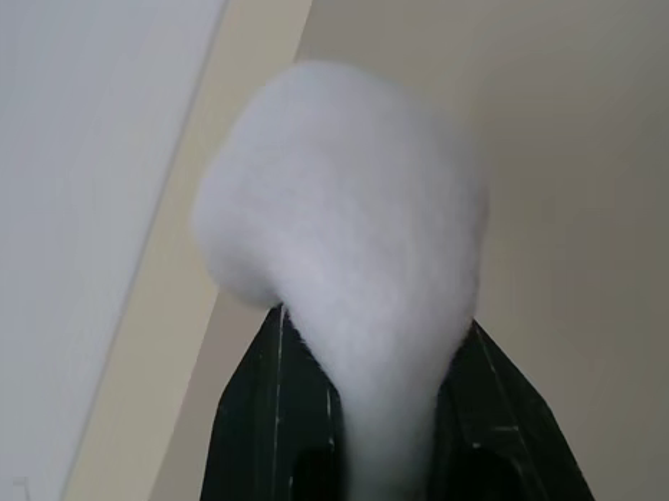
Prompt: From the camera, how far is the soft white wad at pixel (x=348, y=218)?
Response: About 6.6 cm.

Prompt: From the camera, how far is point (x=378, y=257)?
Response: About 6.5 cm.

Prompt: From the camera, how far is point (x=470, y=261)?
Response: About 7.1 cm.

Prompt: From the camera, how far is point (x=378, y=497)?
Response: About 6.5 cm.

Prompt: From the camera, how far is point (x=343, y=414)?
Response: About 6.4 cm.

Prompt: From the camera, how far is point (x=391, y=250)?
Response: About 6.5 cm.

